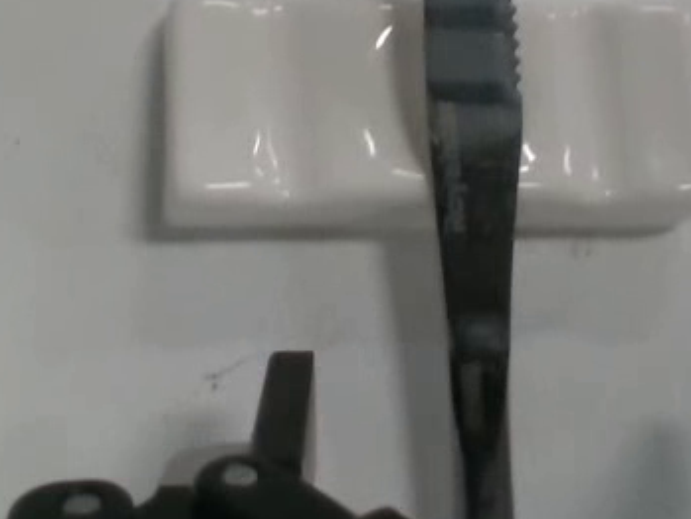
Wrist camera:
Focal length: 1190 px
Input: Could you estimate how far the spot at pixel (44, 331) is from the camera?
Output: Around 223 millimeters.
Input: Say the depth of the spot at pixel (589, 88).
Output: Around 223 millimeters.
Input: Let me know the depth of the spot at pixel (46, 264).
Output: Around 225 millimeters.
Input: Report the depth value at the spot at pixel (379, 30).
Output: Around 220 millimeters.
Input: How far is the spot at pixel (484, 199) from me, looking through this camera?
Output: Around 214 millimeters.
